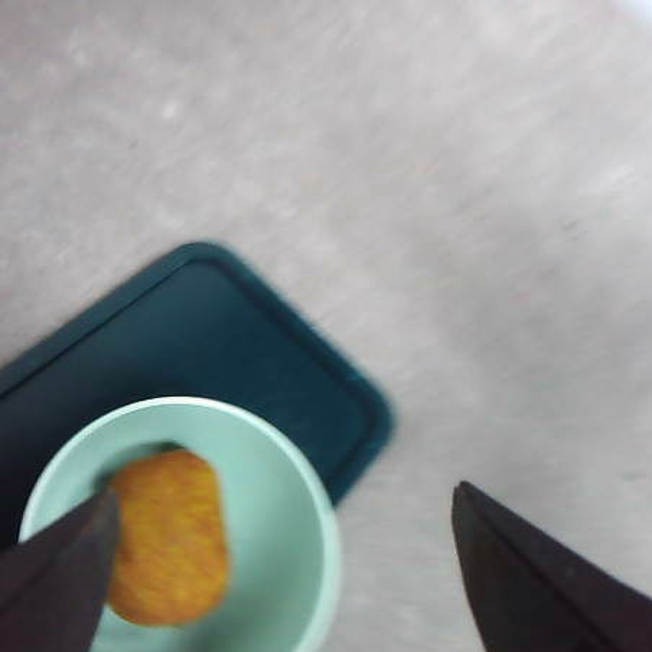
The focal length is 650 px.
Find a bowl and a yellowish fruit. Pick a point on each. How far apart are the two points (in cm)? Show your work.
Bowl: at (292, 505), depth ~ 29.5 cm
Yellowish fruit: at (165, 538), depth ~ 26.7 cm
Difference in the image plane ~ 5.2 cm
Depth difference = 29.5 - 26.7 = 2.8 cm
Straight-line distance = sqrt(difference in the image plane**2 + depth difference**2) = sqrt(5.2**2 + 2.8**2) = 5.9 cm
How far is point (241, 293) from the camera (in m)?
0.382
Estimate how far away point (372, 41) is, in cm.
53.7
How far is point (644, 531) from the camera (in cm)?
39.4
